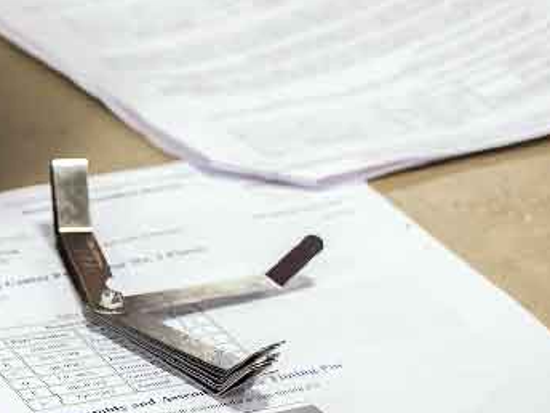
For this image, determine the depth of the white paper @ (330, 388). Use cm. Roughly is fine.
Answer: 85
Tell me the distance from the camera to the chrome metal tool @ (168, 303). Use cm. Roughly is fine.
Answer: 88
For a two-finger grasp, how wide is the chrome metal tool @ (168, 303) (cm)? Roughly is fine.
Answer: 9
How far off is the chrome metal tool @ (168, 303) from the white paper @ (330, 388) (cm)? Roughly is fine.
Answer: 7
